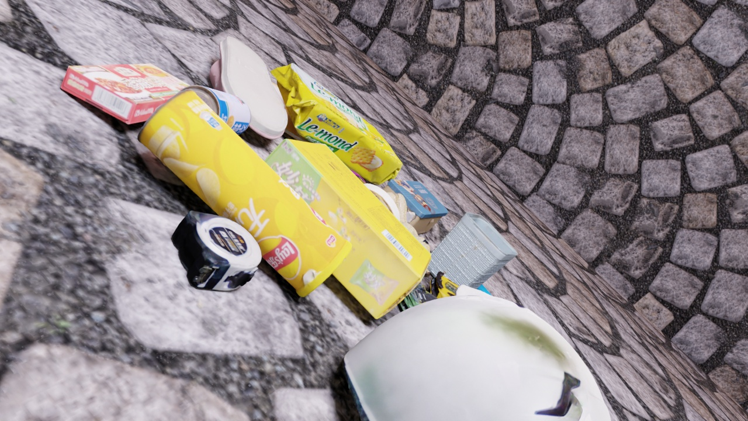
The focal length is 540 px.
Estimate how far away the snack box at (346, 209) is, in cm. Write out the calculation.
Opposite edges: (274, 149), (408, 293)
Physical size across the view: about 23.3 cm
Apparent size = sqrt((408 - 274)^2 + (293 - 149)^2) = 197 px
Distance from the camera = focal length * physical size / apparent size = 540 * 23.3 / 197 = 63.9 cm
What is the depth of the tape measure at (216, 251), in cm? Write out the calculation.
Opposite edges: (173, 244), (258, 244)
Physical size across the view: about 7.3 cm
Apparent size = 258 - 173 = 85 px
Distance from the camera = focal length * physical size / apparent size = 540 * 7.3 / 85 = 46.4 cm
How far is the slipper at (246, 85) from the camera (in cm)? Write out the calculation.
Opposite edges: (219, 45), (286, 125)
Physical size across the view: about 15.8 cm
Apparent size = sqrt((286 - 219)^2 + (125 - 45)^2) = 104 px
Distance from the camera = focal length * physical size / apparent size = 540 * 15.8 / 104 = 82.0 cm
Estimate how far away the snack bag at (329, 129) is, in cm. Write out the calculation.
Opposite edges: (271, 73), (399, 172)
Physical size across the view: about 27.4 cm
Apparent size = sqrt((399 - 271)^2 + (172 - 73)^2) = 162 px
Distance from the camera = focal length * physical size / apparent size = 540 * 27.4 / 162 = 91.3 cm
